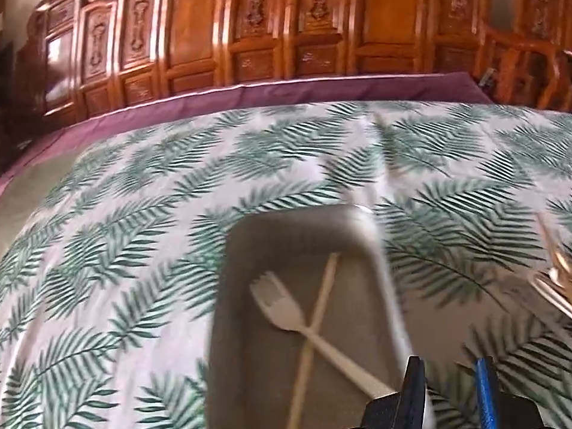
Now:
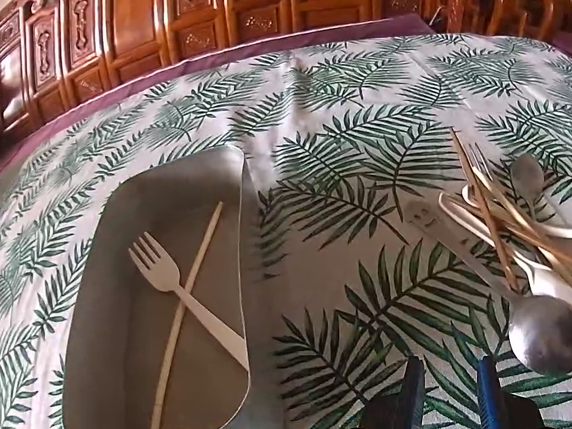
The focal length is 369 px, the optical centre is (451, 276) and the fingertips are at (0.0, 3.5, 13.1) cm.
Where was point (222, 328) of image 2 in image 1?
[358, 371]
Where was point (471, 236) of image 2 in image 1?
[556, 310]
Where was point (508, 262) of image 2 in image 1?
out of view
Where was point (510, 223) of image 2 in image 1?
out of view
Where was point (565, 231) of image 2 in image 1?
out of view
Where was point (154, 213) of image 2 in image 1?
[268, 252]
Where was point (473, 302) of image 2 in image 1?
[561, 364]
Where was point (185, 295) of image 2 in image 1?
[314, 336]
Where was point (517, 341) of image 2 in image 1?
out of view
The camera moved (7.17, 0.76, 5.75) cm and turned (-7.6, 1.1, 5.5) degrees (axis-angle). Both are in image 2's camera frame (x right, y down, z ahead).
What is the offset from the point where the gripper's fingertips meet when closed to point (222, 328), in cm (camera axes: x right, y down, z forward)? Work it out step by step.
Same point in image 1: (358, 371)
Lens distortion: too large to triangulate
Estimated depth ≈ 18.4 cm
Right of the camera ≈ -13.4 cm
Down from the camera ≈ 3.0 cm
Offset = (right, down, depth) - fingertips = (-13.4, 3.0, 18.4) - (0.0, 3.5, 13.1) = (-13.4, -0.5, 5.3) cm
Is that point where the fingertips would close? no
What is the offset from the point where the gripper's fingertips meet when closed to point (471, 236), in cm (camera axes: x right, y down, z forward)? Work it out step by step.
Same point in image 1: (556, 310)
Lens distortion: small
Corrected for the turn = (556, 310) rotated by (7.6, -1.1, -5.5) degrees = (549, 251)
Parallax in x = 549 - 471 = 78 px
Pixels from centre = 549 - 451 = 98 px
Depth = (focal length * move right - pixels from centre * move ahead) / parallax = (369 * 7.17 - 98 * 5.75) / 78 = (2645.73 - 563.5) / 78 = 2082.23 / 78 = 26.7 cm
Right of the camera = (x - centre x) * depth / focal length = (471 - 451) * 26.7 / 369 = 1.4 cm
Down from the camera = (y - centre y) * depth / focal length = (236 - 276) * 26.7 / 369 = -2.9 cm
Offset = (right, down, depth) - fingertips = (1.4, -2.9, 26.7) - (0.0, 3.5, 13.1) = (1.4, -6.4, 13.6) cm
Is that point where the fingertips would close? no
